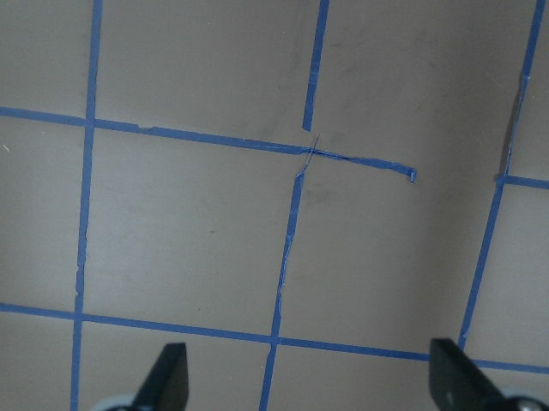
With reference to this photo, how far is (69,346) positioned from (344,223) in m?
0.375

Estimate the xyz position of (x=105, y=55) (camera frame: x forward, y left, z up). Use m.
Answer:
(0.438, 0.187, 0.168)

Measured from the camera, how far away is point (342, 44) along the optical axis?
43.9cm

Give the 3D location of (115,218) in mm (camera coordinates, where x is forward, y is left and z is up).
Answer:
(470, 189, -14)

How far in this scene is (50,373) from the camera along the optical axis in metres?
0.505

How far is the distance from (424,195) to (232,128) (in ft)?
0.779

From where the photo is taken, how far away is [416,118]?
45.5cm

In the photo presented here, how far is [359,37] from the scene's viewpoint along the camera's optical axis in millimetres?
438

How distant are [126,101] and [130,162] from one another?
0.068 meters

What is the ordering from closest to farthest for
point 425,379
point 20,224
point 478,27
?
point 478,27, point 20,224, point 425,379

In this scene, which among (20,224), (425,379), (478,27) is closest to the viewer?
(478,27)

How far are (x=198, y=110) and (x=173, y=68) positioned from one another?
52mm

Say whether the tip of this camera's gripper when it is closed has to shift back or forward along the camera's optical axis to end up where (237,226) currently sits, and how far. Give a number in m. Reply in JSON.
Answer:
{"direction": "forward", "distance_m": 0.314}

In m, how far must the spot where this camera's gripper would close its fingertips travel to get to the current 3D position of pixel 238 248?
0.324

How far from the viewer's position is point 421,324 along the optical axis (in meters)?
0.500

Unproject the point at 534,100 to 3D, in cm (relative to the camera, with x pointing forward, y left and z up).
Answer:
(45.2, -29.6, 12.2)

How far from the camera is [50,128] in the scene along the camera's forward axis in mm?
451

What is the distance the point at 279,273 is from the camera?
0.485 metres

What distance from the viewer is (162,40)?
17.15 inches

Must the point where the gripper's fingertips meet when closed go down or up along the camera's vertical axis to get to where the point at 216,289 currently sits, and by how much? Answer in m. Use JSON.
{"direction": "down", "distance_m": 0.044}

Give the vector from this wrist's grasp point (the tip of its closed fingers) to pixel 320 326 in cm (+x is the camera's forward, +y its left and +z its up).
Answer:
(33.8, -4.4, -9.2)

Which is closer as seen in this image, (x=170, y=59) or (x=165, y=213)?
(x=170, y=59)

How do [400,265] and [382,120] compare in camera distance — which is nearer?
[382,120]

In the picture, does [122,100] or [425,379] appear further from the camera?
[425,379]

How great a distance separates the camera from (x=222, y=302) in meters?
0.491

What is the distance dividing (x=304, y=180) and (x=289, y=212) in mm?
43

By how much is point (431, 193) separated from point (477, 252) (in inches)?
3.74
